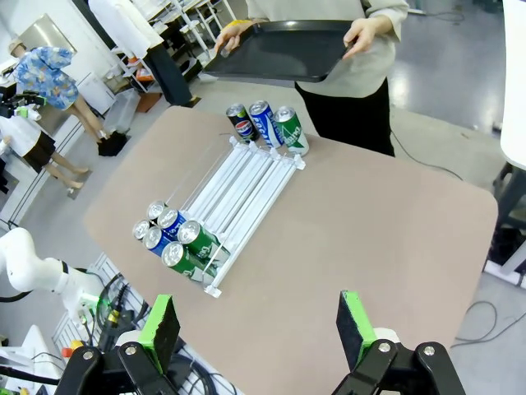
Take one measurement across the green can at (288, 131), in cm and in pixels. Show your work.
Real size ≈ 5.1 cm
Opposite edges: (281, 135), (301, 127)
Size in the image = √((301 - 281)² + (135 - 127)²) = 22 px
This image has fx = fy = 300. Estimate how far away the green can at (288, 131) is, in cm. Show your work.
Depth = focal length · real size / size in the image = 300 · 5.1 / 22 = 69.5 cm
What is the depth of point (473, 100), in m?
1.630
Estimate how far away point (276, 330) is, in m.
0.547
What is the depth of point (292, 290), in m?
0.579
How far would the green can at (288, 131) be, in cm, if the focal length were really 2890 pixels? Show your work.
Depth = focal length · real size / size in the image = 2890 · 5.1 / 22 = 670.0 cm
